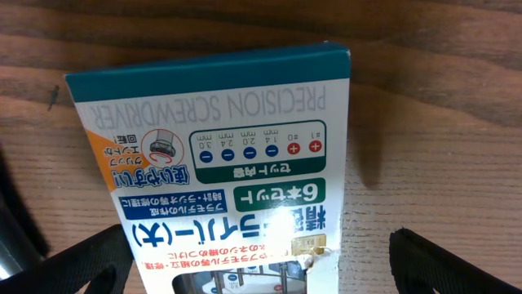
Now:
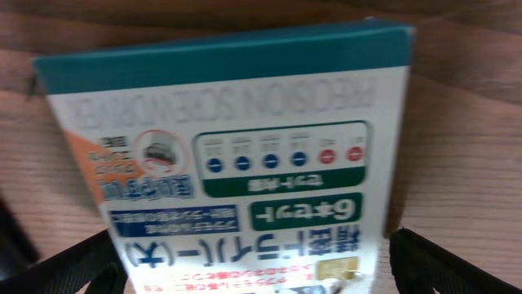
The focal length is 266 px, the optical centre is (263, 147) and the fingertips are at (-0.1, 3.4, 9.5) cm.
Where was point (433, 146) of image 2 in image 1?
[387, 143]
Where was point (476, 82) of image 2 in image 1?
[415, 91]
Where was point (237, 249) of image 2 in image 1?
[225, 228]
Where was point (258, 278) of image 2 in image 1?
[243, 254]
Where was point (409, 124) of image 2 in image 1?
[365, 125]
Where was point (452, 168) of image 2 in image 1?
[403, 162]
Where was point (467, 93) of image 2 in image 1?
[409, 99]
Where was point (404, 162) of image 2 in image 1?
[365, 157]
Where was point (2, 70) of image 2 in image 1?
[28, 84]
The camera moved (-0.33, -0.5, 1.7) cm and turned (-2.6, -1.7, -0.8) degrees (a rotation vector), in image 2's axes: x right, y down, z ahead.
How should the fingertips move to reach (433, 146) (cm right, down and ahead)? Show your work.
Match in image 1: (387, 143)
Lens distortion: small
With the camera's turn undone = (387, 143) rotated by (2.6, 1.7, 0.8) degrees = (397, 133)
Parallax in x = 397 - 433 = -36 px
Pixels from centre = 397 - 263 = 134 px
Depth = (focal length * move right - pixels from centre * move ahead) / parallax = (266 * (-0.33) - 134 * 1.7) / (-36) = (-87.78 - 227.8) / (-36) = -315.58 / (-36) = 8.8 cm
Right of the camera = (x - centre x) * depth / focal length = (433 - 263) * 8.8 / 266 = 5.6 cm
Down from the camera = (y - centre y) * depth / focal length = (146 - 147) * 8.8 / 266 = 0.0 cm
From the fingertips = (right, down, depth) - fingertips = (5.6, 0.0, 8.8) - (-0.1, 3.4, 9.5) = (5.7, -3.4, -0.7) cm
Between the fingers? no
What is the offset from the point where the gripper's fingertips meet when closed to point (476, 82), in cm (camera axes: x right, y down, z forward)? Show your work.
Match in image 1: (415, 91)
Lens distortion: small
With the camera's turn undone = (415, 91) rotated by (2.6, 1.7, 0.8) degrees = (428, 79)
Parallax in x = 428 - 476 = -48 px
Pixels from centre = 428 - 263 = 165 px
Depth = (focal length * move right - pixels from centre * move ahead) / parallax = (266 * (-0.33) - 165 * 1.7) / (-48) = (-87.78 - 280.5) / (-48) = -368.28 / (-48) = 7.7 cm
Right of the camera ~ 6.3 cm
Down from the camera ~ -1.9 cm
From the fingertips = (right, down, depth) - fingertips = (6.3, -1.9, 7.7) - (-0.1, 3.4, 9.5) = (6.4, -5.3, -1.8) cm
Between the fingers? no
